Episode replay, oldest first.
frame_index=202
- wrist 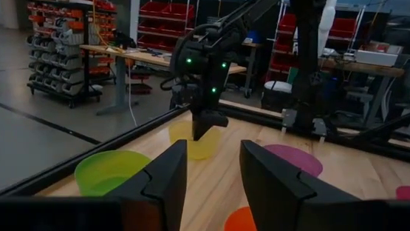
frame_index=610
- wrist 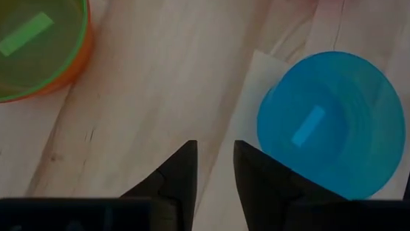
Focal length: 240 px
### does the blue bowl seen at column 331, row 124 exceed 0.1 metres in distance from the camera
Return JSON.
{"value": true}

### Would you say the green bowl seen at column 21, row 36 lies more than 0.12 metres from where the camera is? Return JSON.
{"value": true}

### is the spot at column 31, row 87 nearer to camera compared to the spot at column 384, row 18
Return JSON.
{"value": true}

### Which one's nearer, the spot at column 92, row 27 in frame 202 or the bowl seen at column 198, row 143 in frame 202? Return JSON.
{"value": "bowl seen at column 198, row 143 in frame 202"}

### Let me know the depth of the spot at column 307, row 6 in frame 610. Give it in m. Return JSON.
{"value_m": 0.25}

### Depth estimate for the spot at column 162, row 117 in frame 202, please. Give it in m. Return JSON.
{"value_m": 0.68}

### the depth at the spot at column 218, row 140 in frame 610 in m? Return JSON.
{"value_m": 0.22}

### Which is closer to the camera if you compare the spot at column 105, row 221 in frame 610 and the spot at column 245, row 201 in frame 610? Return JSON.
{"value": "spot at column 105, row 221 in frame 610"}

